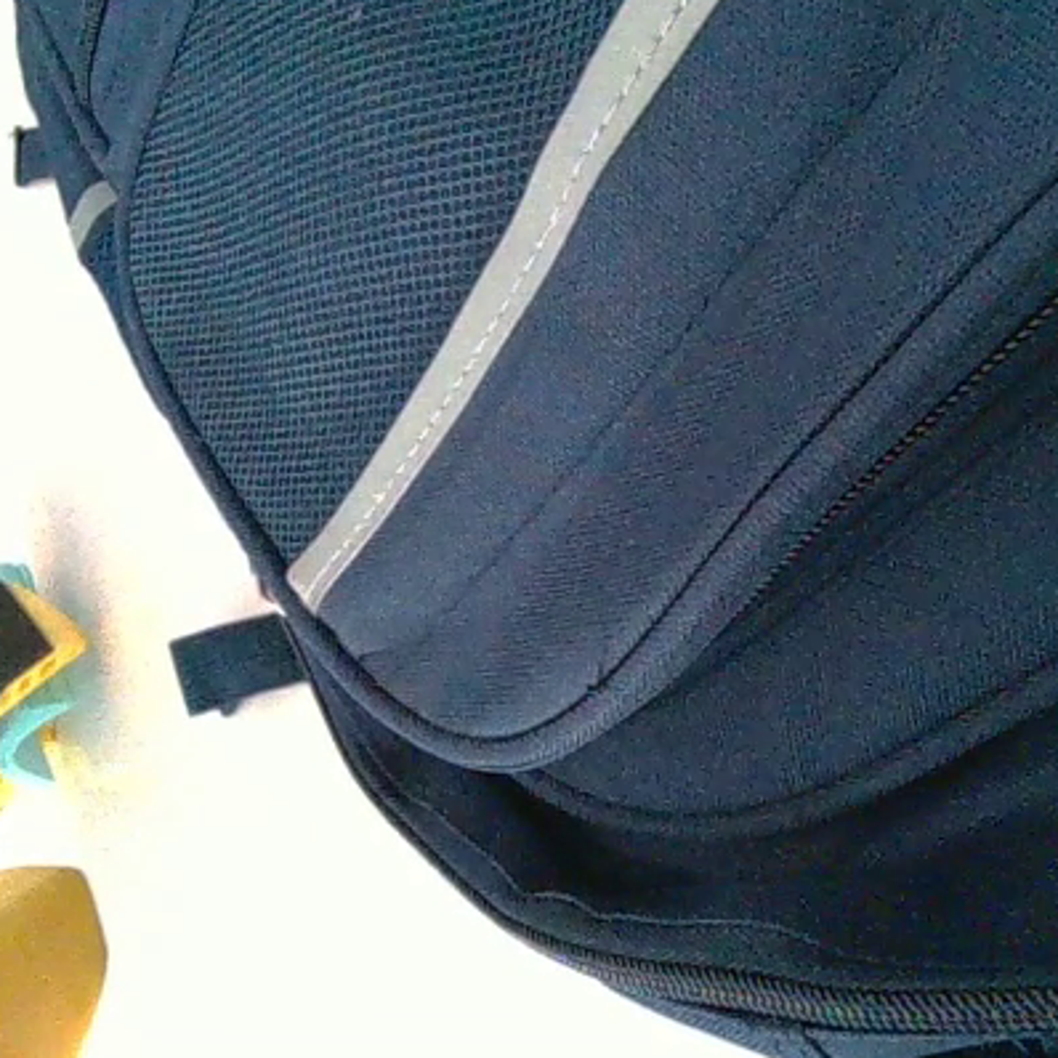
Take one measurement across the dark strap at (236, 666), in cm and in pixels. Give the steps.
Physical span ≈ 2.3 cm
Edges: (224, 625), (246, 696)
Apparent span = √((246 - 224)² + (696 - 625)²) = 74 px
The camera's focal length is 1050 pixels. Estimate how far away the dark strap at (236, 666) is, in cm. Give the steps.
Depth = focal length × physical span / apparent span = 1050 × 2.3 / 74 = 32.6 cm
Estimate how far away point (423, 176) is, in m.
0.159
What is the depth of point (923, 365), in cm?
11.5
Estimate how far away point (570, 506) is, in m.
0.148
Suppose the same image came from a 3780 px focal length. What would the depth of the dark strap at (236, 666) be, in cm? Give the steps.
Depth = focal length × physical span / apparent span = 3780 × 2.3 / 74 = 117.5 cm
